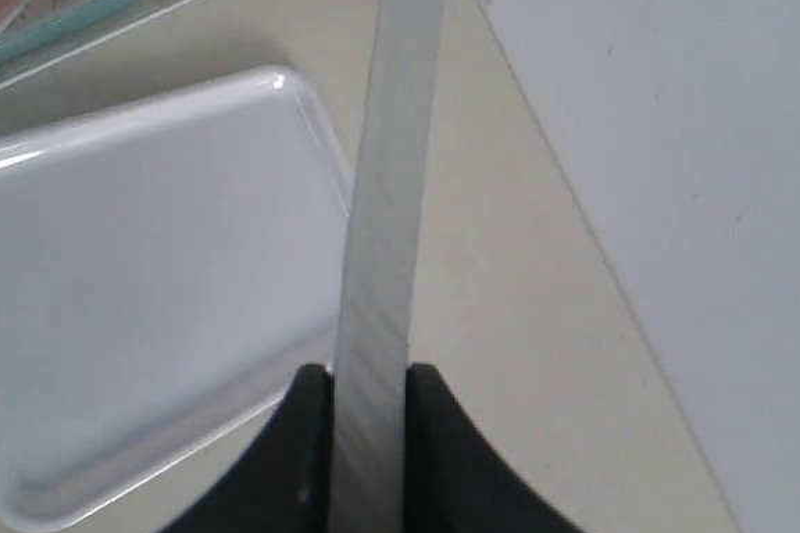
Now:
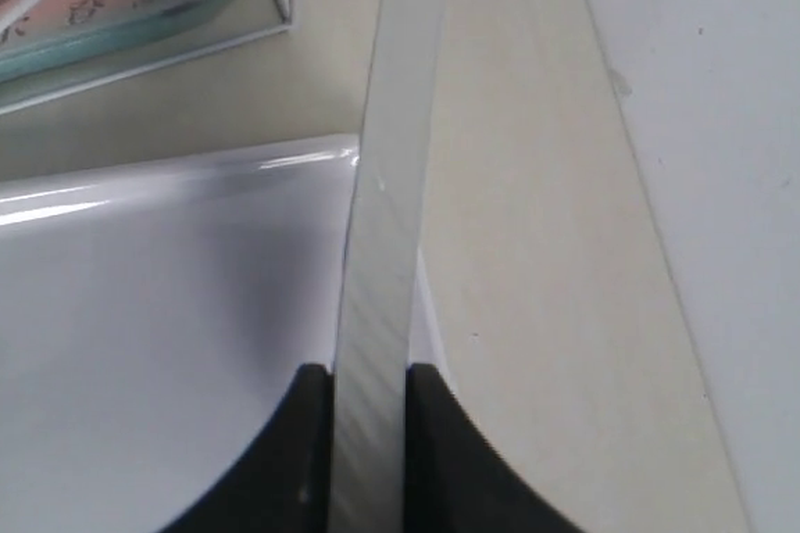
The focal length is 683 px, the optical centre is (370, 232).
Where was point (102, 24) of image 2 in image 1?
[73, 4]
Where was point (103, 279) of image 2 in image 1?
[108, 191]
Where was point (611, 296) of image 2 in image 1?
[502, 166]
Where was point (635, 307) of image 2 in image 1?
[523, 172]
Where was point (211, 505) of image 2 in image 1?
on the gripper
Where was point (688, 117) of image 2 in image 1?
[535, 14]
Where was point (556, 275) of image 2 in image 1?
[454, 154]
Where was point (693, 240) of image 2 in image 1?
[559, 112]
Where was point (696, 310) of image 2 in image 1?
[572, 166]
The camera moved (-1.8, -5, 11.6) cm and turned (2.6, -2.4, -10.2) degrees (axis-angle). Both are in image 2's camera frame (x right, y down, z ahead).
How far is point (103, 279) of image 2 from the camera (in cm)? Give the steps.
Same point in image 1: (108, 191)
Lens distortion: small
Without the rotation = (108, 191) rotated by (-2.6, 2.4, 10.2) degrees = (149, 180)
Shift in y = 180 - 279 = -99 px
Pixels from centre = 180 - 232 = -52 px
Depth = (focal length * move down - pixels from centre * move ahead) / shift = (683 * (-5) - (-52) * 11.6) / (-99) = (-3415 - (-603.2)) / (-99) = -2811.8 / (-99) = 28.4 cm
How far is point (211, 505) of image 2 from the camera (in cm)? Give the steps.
Same point in image 1: it moves with the camera, so can't triangulate
Depth: about 7.4 cm
